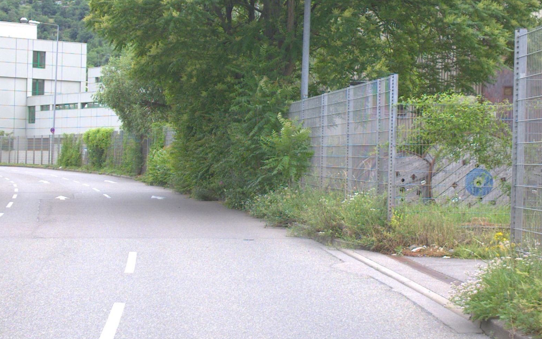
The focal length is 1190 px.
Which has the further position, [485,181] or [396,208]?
[485,181]

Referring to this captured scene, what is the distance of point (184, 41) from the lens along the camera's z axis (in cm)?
3195

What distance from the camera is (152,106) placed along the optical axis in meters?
61.4

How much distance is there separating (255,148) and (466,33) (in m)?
5.75

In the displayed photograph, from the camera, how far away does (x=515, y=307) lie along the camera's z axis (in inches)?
385

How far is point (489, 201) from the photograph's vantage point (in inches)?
823

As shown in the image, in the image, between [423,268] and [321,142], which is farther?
[321,142]

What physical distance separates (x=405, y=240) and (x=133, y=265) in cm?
416

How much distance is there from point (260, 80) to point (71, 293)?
22.9 metres

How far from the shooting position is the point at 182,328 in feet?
34.6

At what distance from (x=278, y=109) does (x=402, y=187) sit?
34.5ft

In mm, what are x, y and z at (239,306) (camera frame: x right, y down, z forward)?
(-316, 1384, 12080)

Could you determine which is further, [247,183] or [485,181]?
[247,183]

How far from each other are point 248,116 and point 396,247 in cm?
1596

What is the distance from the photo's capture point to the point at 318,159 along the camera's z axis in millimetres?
25186

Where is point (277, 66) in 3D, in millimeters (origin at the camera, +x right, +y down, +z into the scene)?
(169, -2499, 29269)

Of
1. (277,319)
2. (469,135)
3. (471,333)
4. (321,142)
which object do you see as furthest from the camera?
(321,142)

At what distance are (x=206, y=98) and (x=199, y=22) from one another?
28.8ft

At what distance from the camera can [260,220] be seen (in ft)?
88.5

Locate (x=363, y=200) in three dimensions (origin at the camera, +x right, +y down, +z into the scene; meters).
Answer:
(1.49, 0.49, 19.25)

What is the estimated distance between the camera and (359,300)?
12.7 meters

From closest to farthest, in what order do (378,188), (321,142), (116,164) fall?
(378,188)
(321,142)
(116,164)

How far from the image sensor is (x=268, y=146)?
2819 centimetres
